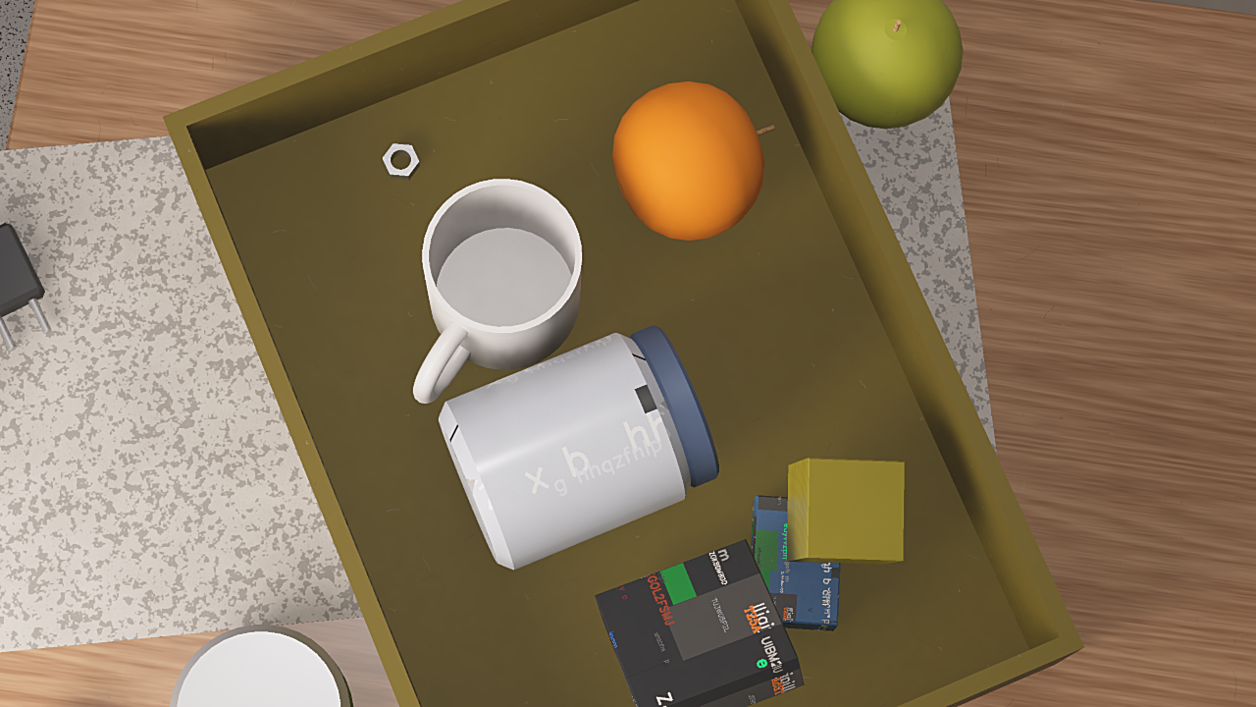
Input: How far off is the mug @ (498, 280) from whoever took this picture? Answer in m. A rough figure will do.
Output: approx. 1.3 metres
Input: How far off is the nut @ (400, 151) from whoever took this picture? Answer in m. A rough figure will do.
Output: approx. 1.3 metres
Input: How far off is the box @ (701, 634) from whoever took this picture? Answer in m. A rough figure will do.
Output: approx. 1.2 metres
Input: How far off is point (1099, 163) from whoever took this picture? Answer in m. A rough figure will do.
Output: approx. 1.3 metres
